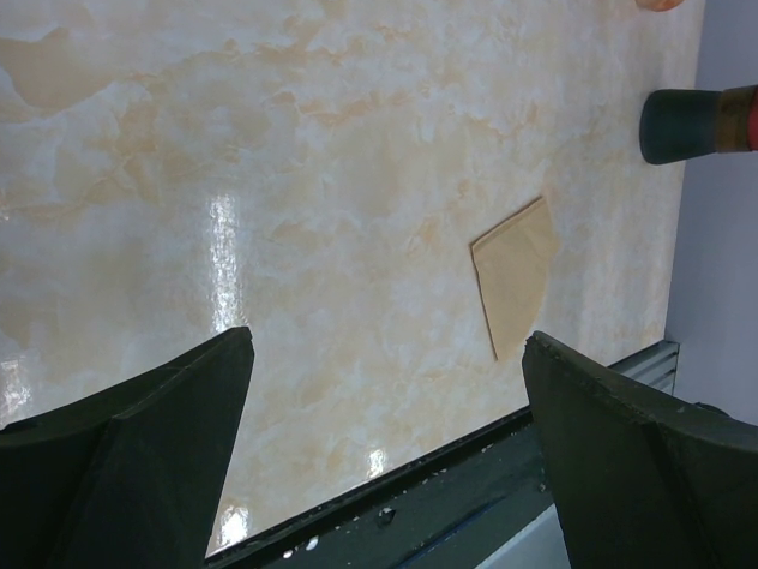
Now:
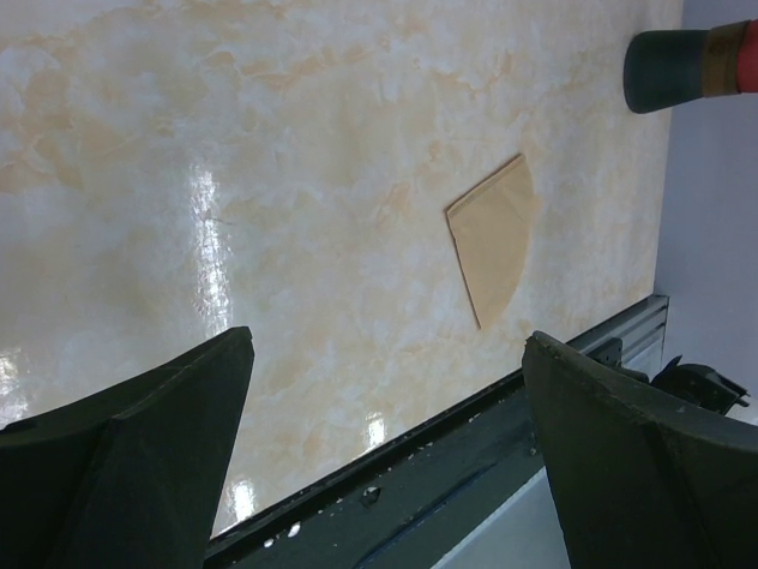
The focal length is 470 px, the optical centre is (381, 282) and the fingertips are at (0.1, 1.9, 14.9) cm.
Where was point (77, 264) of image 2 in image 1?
[146, 272]
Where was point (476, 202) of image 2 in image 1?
[499, 239]
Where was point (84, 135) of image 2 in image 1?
[164, 158]
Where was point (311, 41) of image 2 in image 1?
[361, 85]
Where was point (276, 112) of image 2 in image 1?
[327, 146]
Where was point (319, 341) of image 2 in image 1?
[349, 360]
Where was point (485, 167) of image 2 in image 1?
[508, 207]
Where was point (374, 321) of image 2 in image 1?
[400, 345]
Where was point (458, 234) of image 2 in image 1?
[481, 268]
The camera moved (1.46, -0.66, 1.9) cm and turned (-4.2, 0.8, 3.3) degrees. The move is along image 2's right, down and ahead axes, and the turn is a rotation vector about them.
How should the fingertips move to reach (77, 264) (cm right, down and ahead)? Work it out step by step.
Match in image 1: (146, 272)
Lens distortion: small
Without the rotation = (146, 272) rotated by (4.2, -0.8, -3.3) degrees = (136, 251)
Parallax in x = 136 − 77 = 59 px
Pixels from centre = 136 − 381 = -245 px
Depth = (focal length × move right − pixels from centre × move ahead) ÷ parallax = (470 × 1.46 − (-245) × 1.9) ÷ 59 = (686.2 − (-465.5)) ÷ 59 = 1151.7 ÷ 59 = 19.5 cm
Right of the camera ≈ -12.8 cm
Down from the camera ≈ -0.8 cm
Offset = (right, down, depth) − fingertips = (-12.8, -0.8, 19.5) − (0.1, 1.9, 14.9) = (-12.9, -2.7, 4.6) cm
Between the fingers? no
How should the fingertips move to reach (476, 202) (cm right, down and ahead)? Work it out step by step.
Match in image 1: (499, 239)
Lens distortion: small, but the parallax is too slight for a reliable depth
Estimated depth ≈ 37.3 cm
Right of the camera = (x − centre x) × depth ÷ focal length = (476 − 381) × 37.3 ÷ 470 = 7.5 cm
Down from the camera = (y − centre y) × depth ÷ focal length = (202 − 282) × 37.3 ÷ 470 = -6.3 cm
Offset = (right, down, depth) − fingertips = (7.5, -6.3, 37.3) − (0.1, 1.9, 14.9) = (7.4, -8.2, 22.4) cm
Between the fingers? no
